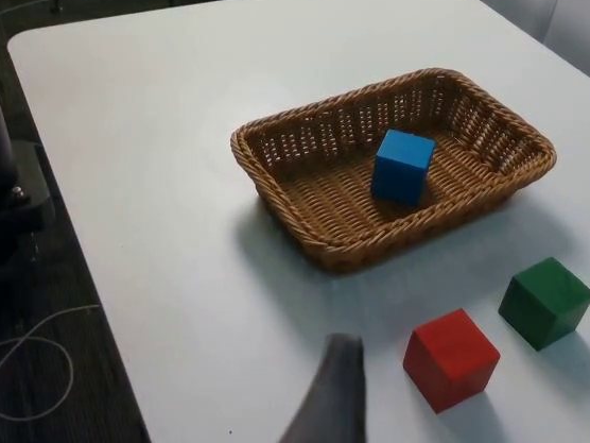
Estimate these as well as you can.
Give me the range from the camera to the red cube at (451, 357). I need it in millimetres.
485 millimetres or so.
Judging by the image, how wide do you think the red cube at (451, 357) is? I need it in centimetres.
6.7 centimetres, roughly.
